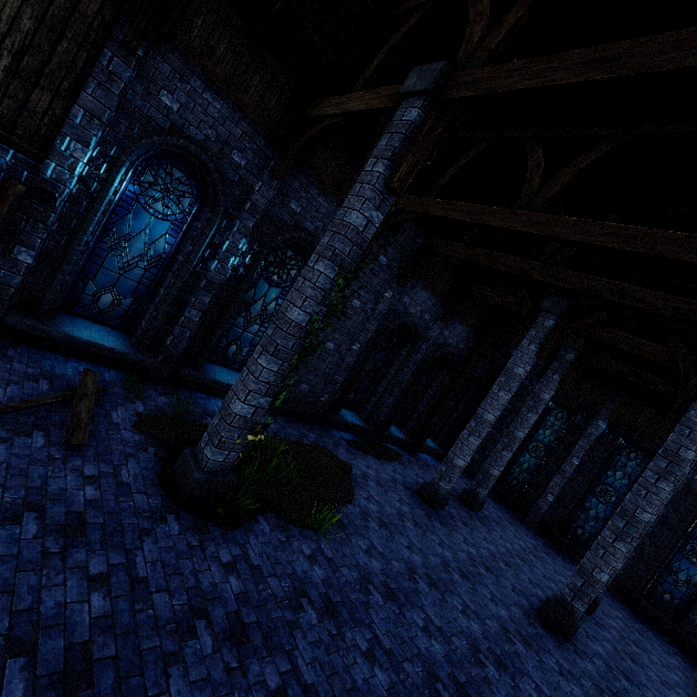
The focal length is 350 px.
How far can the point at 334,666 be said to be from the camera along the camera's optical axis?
4084 millimetres

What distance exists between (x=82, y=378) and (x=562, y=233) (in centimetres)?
866

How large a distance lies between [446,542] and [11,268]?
10.8 m

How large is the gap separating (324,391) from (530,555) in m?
9.00

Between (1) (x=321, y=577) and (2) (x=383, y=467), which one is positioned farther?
(2) (x=383, y=467)

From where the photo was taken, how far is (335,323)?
1046cm

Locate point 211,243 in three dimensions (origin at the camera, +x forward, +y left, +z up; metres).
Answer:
(7.60, 2.94, 2.25)

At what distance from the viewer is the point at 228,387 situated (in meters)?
8.82

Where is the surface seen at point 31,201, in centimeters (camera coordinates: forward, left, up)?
(564, 506, 234)

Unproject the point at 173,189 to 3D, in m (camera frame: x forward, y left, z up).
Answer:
(7.15, 3.53, 3.21)

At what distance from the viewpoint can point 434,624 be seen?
5793mm

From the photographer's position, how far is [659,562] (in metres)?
12.8

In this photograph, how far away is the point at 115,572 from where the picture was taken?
3659mm

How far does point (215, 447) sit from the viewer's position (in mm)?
5162

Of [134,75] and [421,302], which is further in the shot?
[421,302]

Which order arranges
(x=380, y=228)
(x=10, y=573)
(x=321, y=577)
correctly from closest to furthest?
(x=10, y=573), (x=321, y=577), (x=380, y=228)

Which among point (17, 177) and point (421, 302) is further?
point (421, 302)

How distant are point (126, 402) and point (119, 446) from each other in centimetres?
146

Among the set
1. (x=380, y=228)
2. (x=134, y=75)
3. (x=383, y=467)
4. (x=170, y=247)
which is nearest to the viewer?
(x=134, y=75)

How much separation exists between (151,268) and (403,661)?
8.15 meters

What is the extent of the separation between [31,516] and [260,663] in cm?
284

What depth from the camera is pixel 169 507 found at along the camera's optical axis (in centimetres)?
488

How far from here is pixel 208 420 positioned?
7824mm
